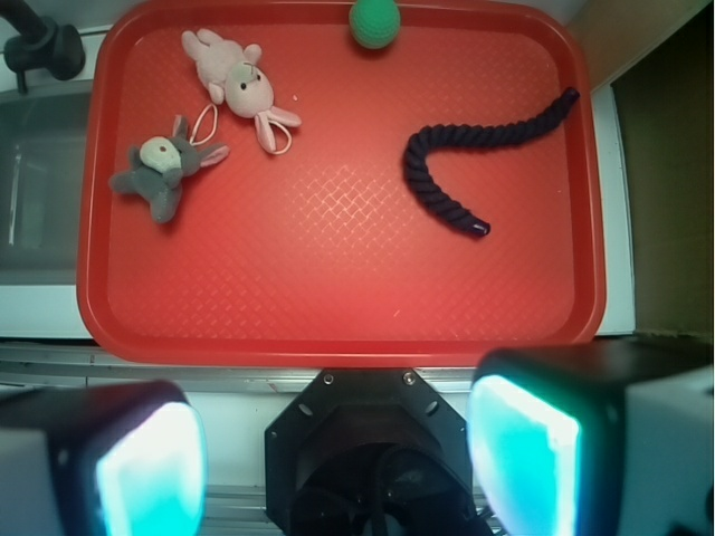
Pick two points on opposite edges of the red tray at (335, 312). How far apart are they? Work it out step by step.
Real size ~ 39.7 cm
Edges: (84, 183), (597, 183)
Size in the image = 597 - 84 = 513 px
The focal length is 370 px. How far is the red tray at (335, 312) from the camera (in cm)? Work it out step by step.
Depth = focal length * real size / size in the image = 370 * 39.7 / 513 = 28.6 cm
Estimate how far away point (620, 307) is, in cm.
29.0
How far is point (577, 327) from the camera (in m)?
0.28
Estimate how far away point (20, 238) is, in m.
0.30
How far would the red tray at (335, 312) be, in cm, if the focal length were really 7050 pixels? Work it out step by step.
Depth = focal length * real size / size in the image = 7050 * 39.7 / 513 = 545.6 cm
